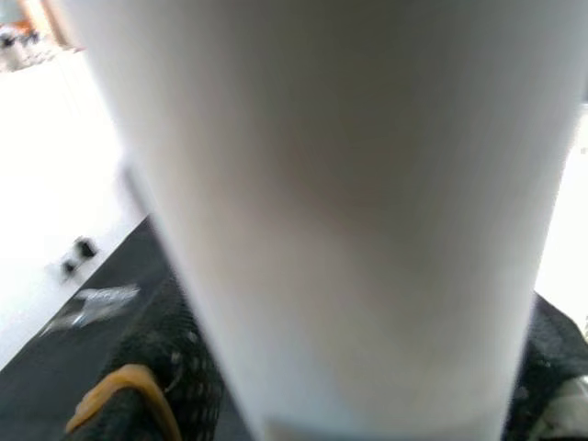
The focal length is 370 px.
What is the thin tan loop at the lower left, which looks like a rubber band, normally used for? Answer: Holding things together
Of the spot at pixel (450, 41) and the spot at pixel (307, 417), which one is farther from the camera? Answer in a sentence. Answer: Of the spot at pixel (307, 417) and the spot at pixel (450, 41), the more distant from the viewpoint is the spot at pixel (307, 417).
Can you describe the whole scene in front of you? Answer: A large, smooth, whitish object that narrows towards the bottom fills the middle of my view, out of focus and very close to the camera. Behind it are dark, textured parts with a tan band at the lower left, and a bright white surface with a couple of small dark items on it. More blurry items are visible in the far upper left corner.
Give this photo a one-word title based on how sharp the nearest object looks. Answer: Blurry
